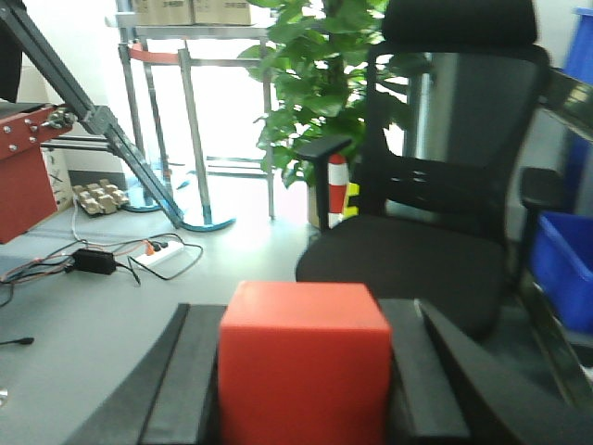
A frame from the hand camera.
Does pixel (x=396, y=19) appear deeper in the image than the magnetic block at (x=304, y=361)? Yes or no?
Yes

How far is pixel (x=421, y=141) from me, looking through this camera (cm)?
129.8

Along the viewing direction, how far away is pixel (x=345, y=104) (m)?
1.707

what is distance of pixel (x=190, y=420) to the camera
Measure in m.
0.071

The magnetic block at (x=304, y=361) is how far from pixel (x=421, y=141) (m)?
1.284

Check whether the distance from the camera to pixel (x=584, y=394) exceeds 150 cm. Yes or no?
No

